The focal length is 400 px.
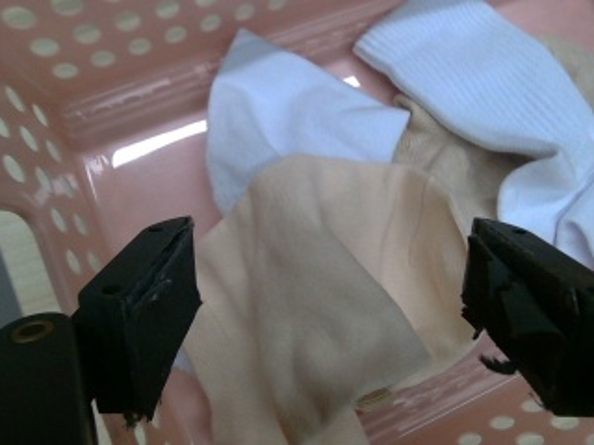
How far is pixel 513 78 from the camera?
0.600 feet

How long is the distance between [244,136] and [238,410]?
0.104 m

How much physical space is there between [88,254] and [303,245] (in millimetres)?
82

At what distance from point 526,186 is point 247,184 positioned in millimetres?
111

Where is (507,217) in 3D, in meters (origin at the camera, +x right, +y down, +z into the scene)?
(0.086, -0.002, 0.163)

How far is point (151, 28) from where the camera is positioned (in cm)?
15.4

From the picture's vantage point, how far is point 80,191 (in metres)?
0.164

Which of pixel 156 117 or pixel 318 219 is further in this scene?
pixel 156 117

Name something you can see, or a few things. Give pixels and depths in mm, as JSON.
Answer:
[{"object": "peach sock", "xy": [322, 306], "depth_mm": 121}]

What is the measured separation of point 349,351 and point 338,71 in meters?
0.130

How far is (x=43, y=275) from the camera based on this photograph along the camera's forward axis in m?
0.168

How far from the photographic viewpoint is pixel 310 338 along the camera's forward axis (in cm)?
12.0

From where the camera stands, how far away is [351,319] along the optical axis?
0.388 feet

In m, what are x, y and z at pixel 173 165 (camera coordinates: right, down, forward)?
(-0.054, -0.025, 0.177)

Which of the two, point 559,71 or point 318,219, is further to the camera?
point 559,71

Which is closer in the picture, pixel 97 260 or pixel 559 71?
pixel 97 260

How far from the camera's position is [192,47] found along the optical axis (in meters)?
0.172

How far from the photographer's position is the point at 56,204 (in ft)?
0.453
